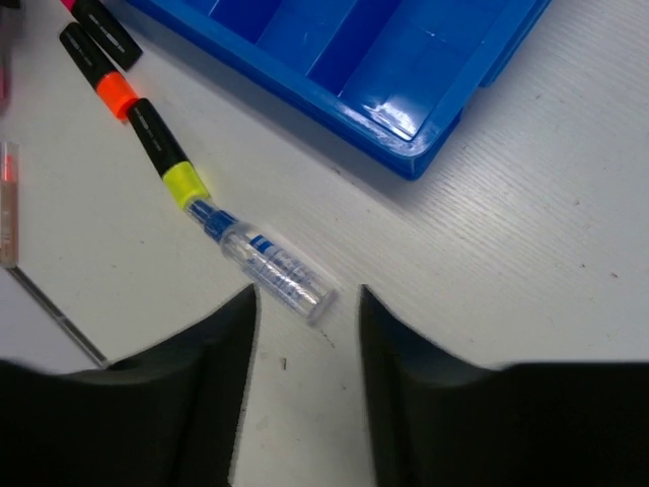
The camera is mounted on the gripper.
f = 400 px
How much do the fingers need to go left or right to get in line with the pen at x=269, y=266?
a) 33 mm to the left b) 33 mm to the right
a) 33 mm to the left
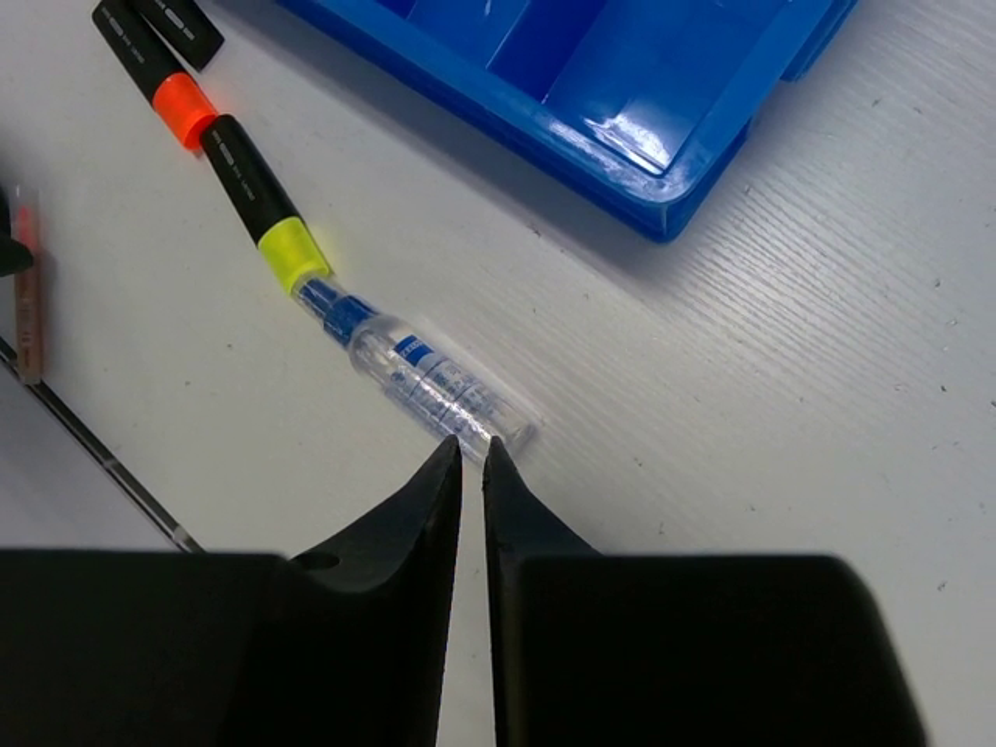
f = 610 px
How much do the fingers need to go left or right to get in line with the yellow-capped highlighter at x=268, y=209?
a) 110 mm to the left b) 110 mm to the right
a) 110 mm to the left
